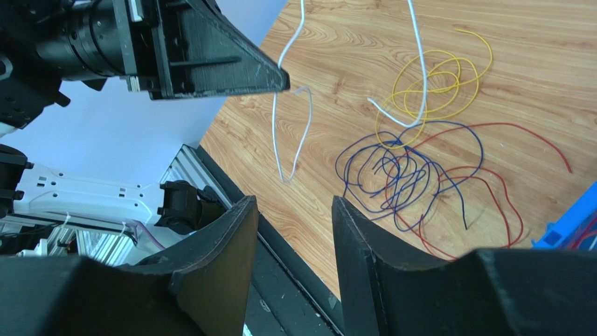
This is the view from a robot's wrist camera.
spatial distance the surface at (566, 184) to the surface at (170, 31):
0.413 meters
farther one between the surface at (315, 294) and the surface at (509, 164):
The surface at (315, 294)
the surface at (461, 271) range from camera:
0.037 meters
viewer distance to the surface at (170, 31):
0.204 meters
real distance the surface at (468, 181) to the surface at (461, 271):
0.400 meters
